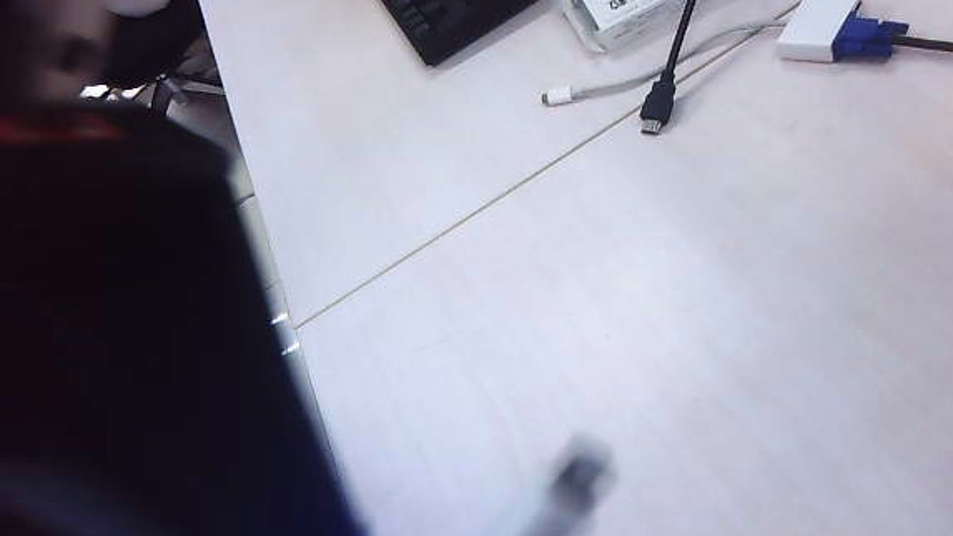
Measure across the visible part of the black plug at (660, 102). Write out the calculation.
Real size ≈ 4.5 cm
Endpoints: (645, 133), (672, 78)
Size in pixels = √((672 - 645)² + (133 - 78)²) = 61 px
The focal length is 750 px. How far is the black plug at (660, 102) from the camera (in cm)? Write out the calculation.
Distance from the camera = focal length · real size / size in pixels = 750 · 4.5 / 61 = 55.3 cm
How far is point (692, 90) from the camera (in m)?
0.557
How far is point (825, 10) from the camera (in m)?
0.534
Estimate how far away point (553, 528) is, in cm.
39.8
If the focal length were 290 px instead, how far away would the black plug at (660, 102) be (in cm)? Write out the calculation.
Distance from the camera = focal length · real size / size in pixels = 290 · 4.5 / 61 = 21.4 cm
